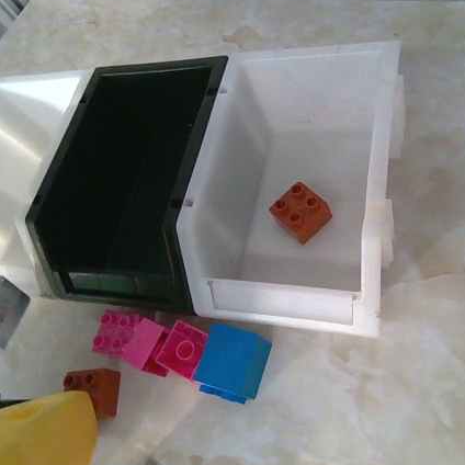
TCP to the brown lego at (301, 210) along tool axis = 22 centimeters
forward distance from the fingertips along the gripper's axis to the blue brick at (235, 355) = 14 centimeters
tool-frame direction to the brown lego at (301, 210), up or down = down
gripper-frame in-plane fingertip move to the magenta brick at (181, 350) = left: 8 centimeters, down: 11 centimeters
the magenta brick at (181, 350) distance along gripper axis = 16 centimeters
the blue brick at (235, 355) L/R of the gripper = left
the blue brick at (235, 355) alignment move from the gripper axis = left: 4 centimeters, down: 10 centimeters
